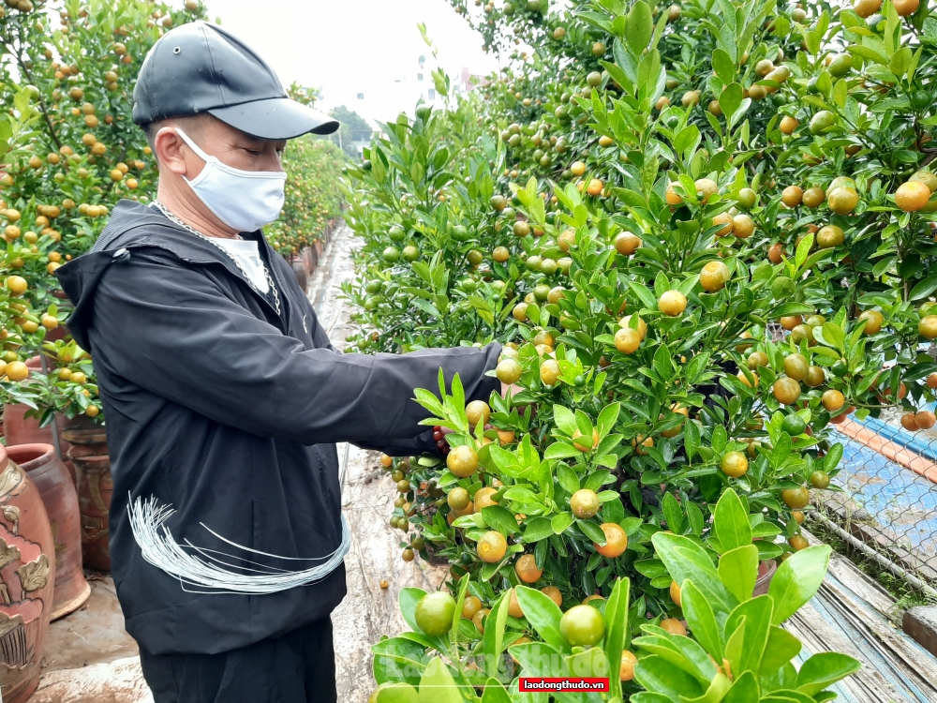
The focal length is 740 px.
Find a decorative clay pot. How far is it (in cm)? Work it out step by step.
Pixel: (59, 521)
Endpoints: (38, 444), (78, 607)
Size in the image = sqrt((78 - 38)**2 + (607 - 444)**2) = 168 px
True size ~ 41.2 cm
Depth = focal length * true size / size in the image = 740 * 41.2 / 168 = 181.5 cm
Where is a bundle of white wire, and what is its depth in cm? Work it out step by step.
Pixel: (214, 560)
Endpoints: (135, 538), (324, 577)
Size in the image = sqrt((324 - 135)**2 + (577 - 538)**2) = 193 px
True size ~ 25.7 cm
Depth = focal length * true size / size in the image = 740 * 25.7 / 193 = 98.5 cm
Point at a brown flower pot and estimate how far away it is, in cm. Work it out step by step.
Pixel: (92, 487)
Endpoints: (82, 416), (101, 570)
Size in the image = sqrt((101 - 82)**2 + (570 - 416)**2) = 155 px
True size ~ 42.2 cm
Depth = focal length * true size / size in the image = 740 * 42.2 / 155 = 201.5 cm
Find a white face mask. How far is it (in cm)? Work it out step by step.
Pixel: (237, 191)
Endpoints: (175, 129), (278, 215)
Size in the image = sqrt((278 - 175)**2 + (215 - 129)**2) = 134 px
True size ~ 19.7 cm
Depth = focal length * true size / size in the image = 740 * 19.7 / 134 = 108.8 cm
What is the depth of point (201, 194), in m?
1.062
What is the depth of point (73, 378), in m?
1.726
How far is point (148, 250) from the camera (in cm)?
92.1
